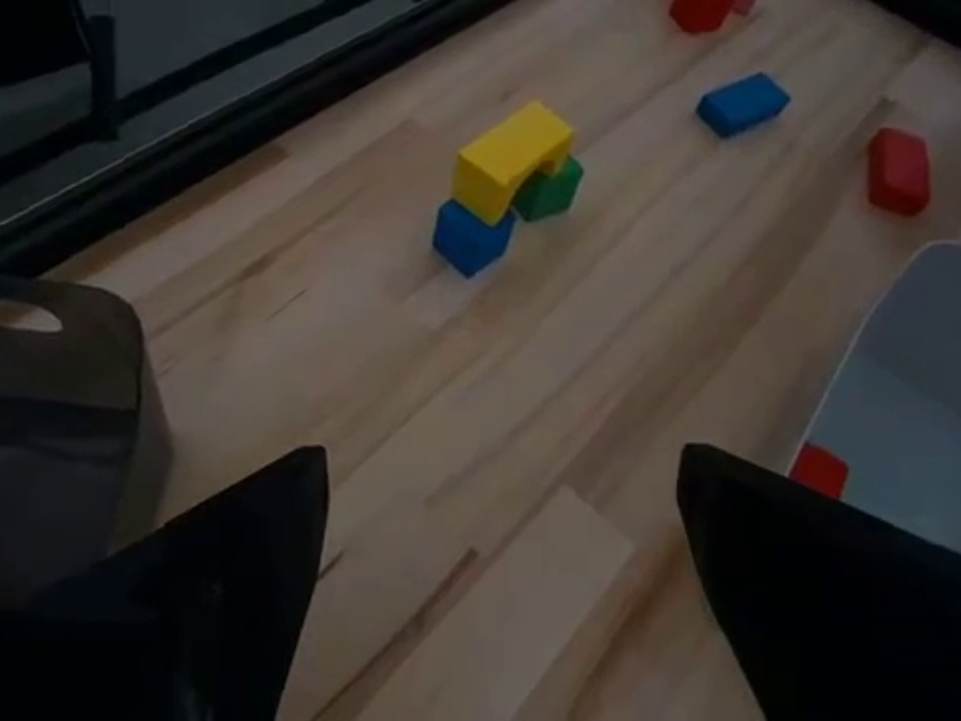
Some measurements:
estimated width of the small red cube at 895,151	3.6 centimeters
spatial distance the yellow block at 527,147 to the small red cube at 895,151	28.1 centimeters
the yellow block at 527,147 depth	31.7 centimeters
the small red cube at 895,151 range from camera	42.5 centimeters
